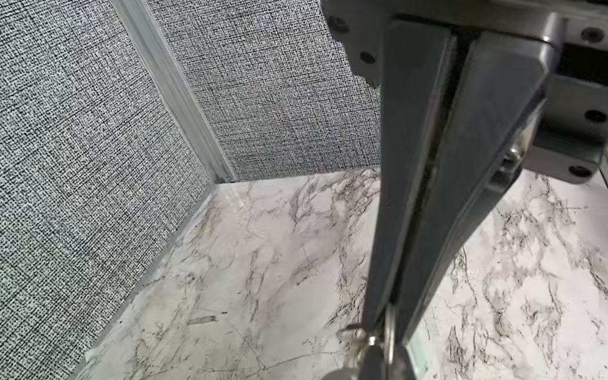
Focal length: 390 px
(1) How far is the spot at (194, 28) from where the picture was taken, in cm?
Solution: About 72.7 centimeters.
(2) Quick one: depth of the spot at (489, 150), in cm?
Solution: About 8.9 centimeters.
(3) Does the spot at (231, 284) sit beyond the 100 centimeters mark from the camera? True or false?
Solution: False.
(4) I'd like to know the distance between the spot at (518, 131) and the spot at (314, 7). Report lengths in cm.
Solution: About 60.1 centimeters.
(5) Determine whether the spot at (518, 131) is positioned at a distance of less than 20 centimeters from the camera. True or false?
Solution: True.
(6) Please determine how far apart the spot at (231, 284) and the spot at (489, 150) are. Report lengths in cm.
Solution: About 56.5 centimeters.
(7) From where the camera sits, does the spot at (314, 7) lie nearer than the spot at (460, 125)? True or false?
Solution: False.
(8) How far does the camera sit from the spot at (501, 72), in cm?
Solution: About 8.7 centimeters.
